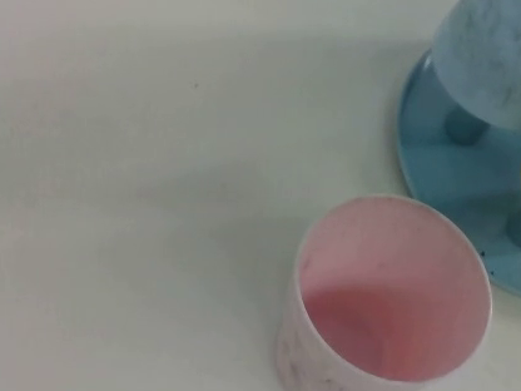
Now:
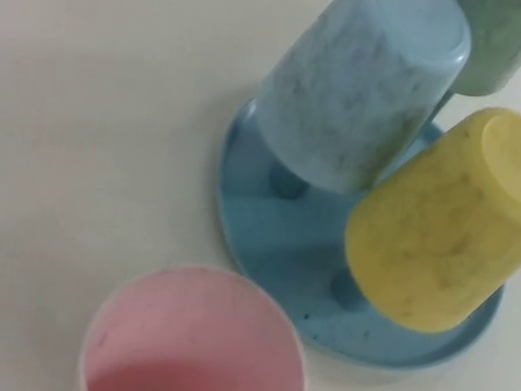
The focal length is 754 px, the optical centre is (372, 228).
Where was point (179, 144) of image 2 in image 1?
[361, 98]
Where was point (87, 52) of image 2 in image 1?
[277, 18]
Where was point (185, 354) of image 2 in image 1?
[377, 281]
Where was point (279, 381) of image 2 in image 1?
[466, 301]
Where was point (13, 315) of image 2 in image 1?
[229, 249]
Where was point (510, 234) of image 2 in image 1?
out of view
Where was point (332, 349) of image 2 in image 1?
[511, 285]
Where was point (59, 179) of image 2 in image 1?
[260, 133]
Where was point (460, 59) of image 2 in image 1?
out of view
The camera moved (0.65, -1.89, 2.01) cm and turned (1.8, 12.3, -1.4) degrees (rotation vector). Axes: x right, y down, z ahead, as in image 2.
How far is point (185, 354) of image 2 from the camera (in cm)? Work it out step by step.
Same point in image 1: (377, 281)
Lens distortion: small
Corrected for the turn = (377, 281) rotated by (-1.8, -12.3, 1.4) degrees = (211, 304)
Disparity in y = 304 - 354 = -50 px
Pixels from centre = 304 - 228 = 76 px
Depth = (focal length * move down - pixels from centre * move ahead) / disparity = (754 * (-1.89) - 76 * 2.01) / (-50) = (-1425.06 - 152.76) / (-50) = -1577.82 / (-50) = 31.6 cm
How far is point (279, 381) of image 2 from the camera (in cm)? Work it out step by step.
Same point in image 1: (466, 301)
Lens distortion: small
Corrected for the turn = (466, 301) rotated by (-1.8, -12.3, 1.4) degrees = (301, 325)
Disparity in y = 325 - 381 = -56 px
Pixels from centre = 325 - 228 = 97 px
Depth = (focal length * move down - pixels from centre * move ahead) / disparity = (754 * (-1.89) - 97 * 2.01) / (-56) = (-1425.06 - 194.97) / (-56) = -1620.03 / (-56) = 28.9 cm
